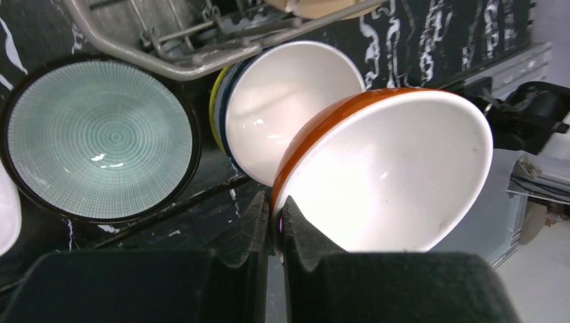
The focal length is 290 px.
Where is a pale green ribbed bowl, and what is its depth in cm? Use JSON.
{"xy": [99, 131], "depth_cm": 23.1}
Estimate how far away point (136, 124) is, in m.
0.24
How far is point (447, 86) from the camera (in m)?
0.46
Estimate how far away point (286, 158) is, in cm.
12.4
